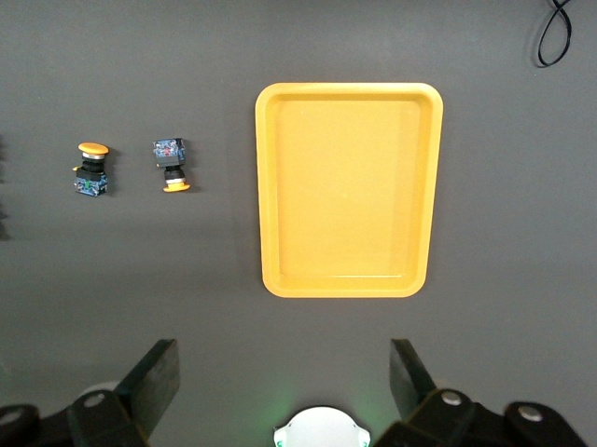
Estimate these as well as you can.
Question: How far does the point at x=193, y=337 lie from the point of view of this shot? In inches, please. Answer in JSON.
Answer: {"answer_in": 25.9}

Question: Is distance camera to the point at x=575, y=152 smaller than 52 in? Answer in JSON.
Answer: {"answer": true}

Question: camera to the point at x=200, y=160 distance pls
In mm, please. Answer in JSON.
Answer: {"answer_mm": 562}

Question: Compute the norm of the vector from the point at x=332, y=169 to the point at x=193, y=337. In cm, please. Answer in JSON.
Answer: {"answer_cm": 39.3}

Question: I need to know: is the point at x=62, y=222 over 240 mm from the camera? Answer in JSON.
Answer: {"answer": true}

